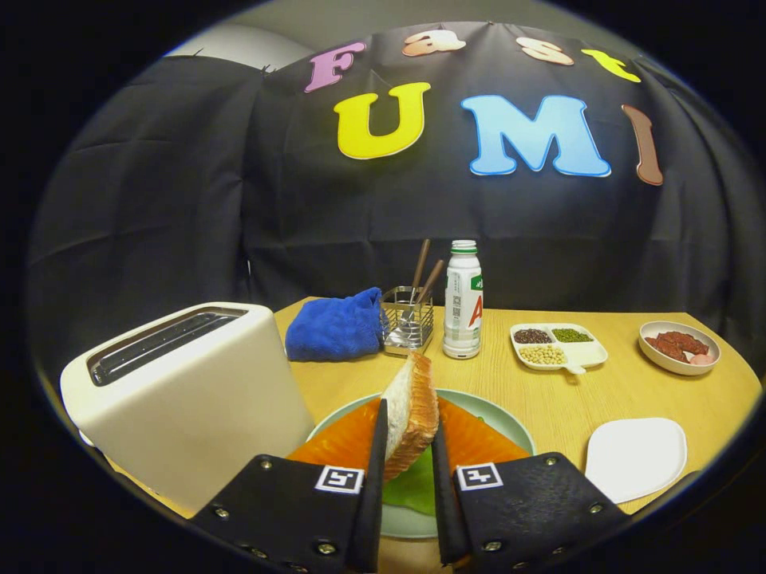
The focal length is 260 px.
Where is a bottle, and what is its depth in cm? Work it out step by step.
Location: (463, 299)
Edge pixels: (444, 298), (482, 300)
Apparent size = √((482 − 444)² + (300 − 298)²) = 38 px
Actual size ≈ 5.8 cm
Depth = focal length × actual size ÷ apparent size = 260 × 5.8 ÷ 38 = 39.7 cm
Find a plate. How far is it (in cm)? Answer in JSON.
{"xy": [504, 414], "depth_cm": 22.7}
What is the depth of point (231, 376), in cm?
13.7
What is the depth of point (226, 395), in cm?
12.8
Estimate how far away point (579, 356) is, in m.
0.342
